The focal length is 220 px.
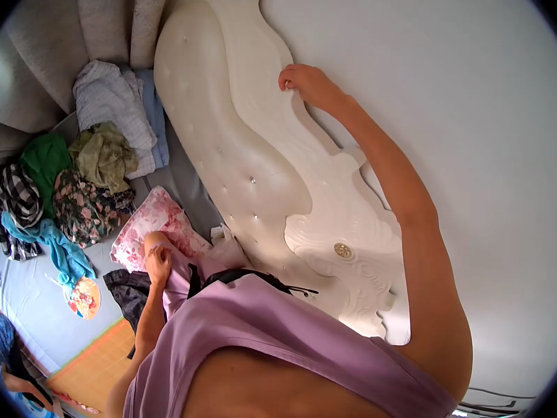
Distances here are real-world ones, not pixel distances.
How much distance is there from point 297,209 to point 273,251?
0.246 meters

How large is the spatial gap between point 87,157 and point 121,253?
1.268 ft

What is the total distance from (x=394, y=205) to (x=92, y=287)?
1.103m

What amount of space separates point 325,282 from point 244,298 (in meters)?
0.442

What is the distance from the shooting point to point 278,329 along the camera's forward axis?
246mm

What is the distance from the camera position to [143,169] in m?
0.698

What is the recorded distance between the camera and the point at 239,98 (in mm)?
484

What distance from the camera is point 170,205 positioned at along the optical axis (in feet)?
2.484

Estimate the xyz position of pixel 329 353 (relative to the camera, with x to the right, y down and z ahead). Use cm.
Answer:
(5.6, 15.9, 19.1)

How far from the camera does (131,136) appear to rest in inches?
23.60

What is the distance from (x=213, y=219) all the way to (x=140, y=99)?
59.7 cm

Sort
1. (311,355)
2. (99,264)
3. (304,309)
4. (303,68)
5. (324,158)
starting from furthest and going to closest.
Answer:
(99,264) > (324,158) > (303,68) > (304,309) > (311,355)

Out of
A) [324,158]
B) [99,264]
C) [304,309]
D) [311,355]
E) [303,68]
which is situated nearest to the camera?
[311,355]

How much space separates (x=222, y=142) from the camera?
0.588 meters

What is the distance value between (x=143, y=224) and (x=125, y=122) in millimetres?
391

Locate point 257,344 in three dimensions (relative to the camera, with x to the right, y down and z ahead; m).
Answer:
(-0.023, 0.157, 0.212)

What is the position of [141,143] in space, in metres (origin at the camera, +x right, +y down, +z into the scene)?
(-0.485, -0.231, 0.621)

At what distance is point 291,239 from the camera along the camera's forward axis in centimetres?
70.3

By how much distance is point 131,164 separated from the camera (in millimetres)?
671

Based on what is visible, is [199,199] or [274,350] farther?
[199,199]

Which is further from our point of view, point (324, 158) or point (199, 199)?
point (199, 199)

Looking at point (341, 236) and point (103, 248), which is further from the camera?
point (103, 248)

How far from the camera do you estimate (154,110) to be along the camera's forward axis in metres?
0.678
